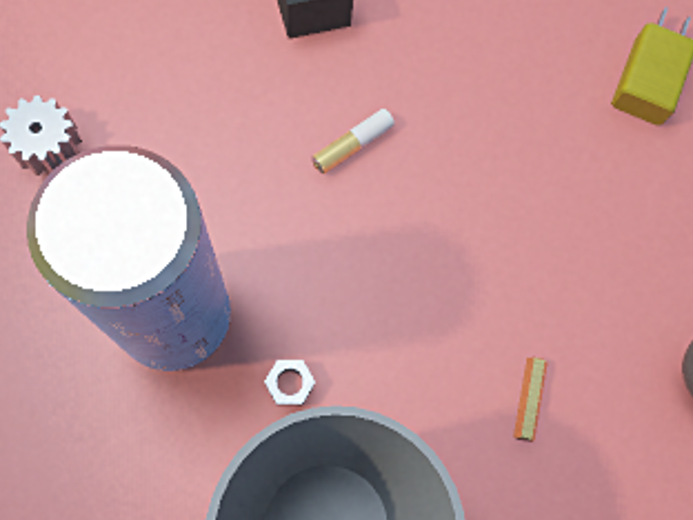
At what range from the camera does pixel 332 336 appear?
383 millimetres

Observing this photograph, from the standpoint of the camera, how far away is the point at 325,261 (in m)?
0.39

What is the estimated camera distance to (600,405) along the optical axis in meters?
0.38

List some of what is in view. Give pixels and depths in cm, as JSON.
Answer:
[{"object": "can", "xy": [132, 254], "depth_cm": 25.0}, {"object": "battery", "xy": [352, 141], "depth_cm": 40.0}, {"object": "nut", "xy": [300, 372], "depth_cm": 36.7}]

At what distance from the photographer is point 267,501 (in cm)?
35.0

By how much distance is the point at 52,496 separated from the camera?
0.36 metres

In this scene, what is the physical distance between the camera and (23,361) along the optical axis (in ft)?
1.22

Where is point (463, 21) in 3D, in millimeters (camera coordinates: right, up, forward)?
(61, 125, 435)

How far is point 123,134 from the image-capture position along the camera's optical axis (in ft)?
1.33

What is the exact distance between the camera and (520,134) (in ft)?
1.37
